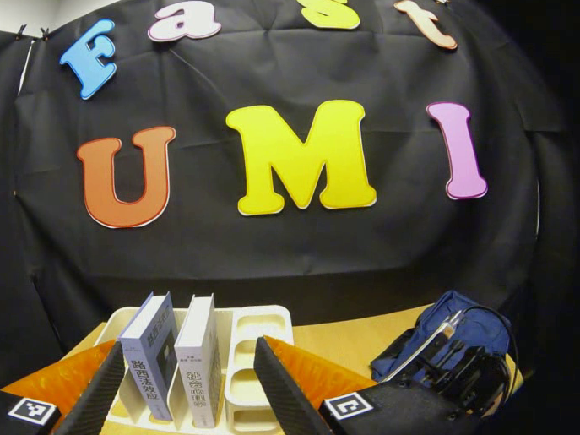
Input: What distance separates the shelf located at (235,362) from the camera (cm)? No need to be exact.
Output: 31 cm
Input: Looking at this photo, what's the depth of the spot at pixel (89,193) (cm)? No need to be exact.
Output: 53 cm
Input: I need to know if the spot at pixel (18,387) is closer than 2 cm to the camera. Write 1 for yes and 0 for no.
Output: 0
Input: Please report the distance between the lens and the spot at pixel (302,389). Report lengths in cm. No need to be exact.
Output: 9 cm
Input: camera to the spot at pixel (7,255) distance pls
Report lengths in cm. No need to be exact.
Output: 43 cm
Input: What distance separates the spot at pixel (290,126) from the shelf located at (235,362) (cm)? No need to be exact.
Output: 53 cm
